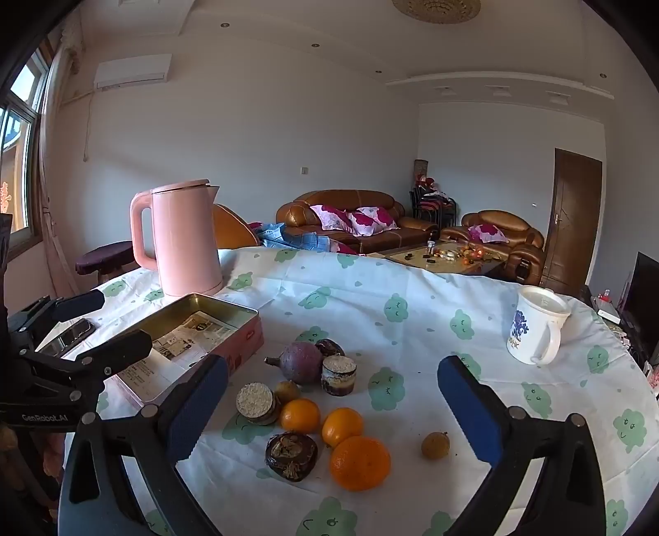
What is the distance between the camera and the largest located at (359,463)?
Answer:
0.15 meters
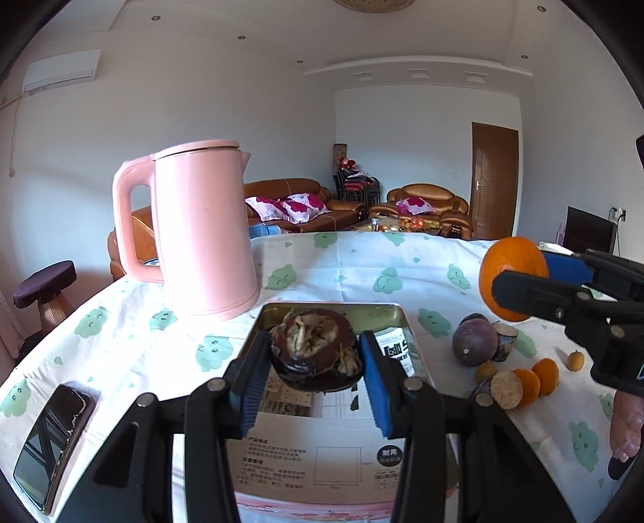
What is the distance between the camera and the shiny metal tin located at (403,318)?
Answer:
0.23 meters
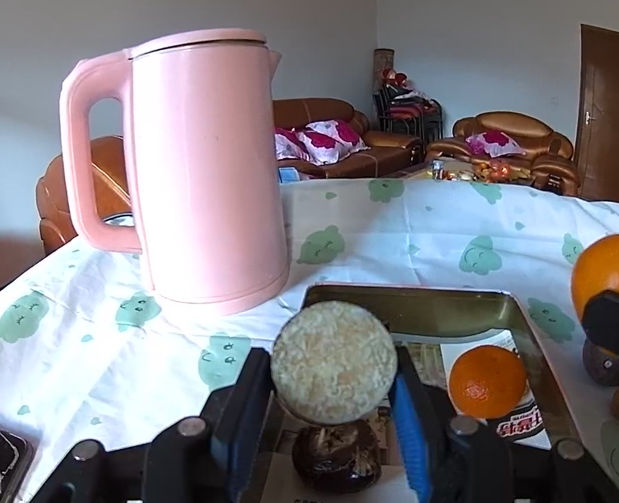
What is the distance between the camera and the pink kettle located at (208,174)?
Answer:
0.26 meters
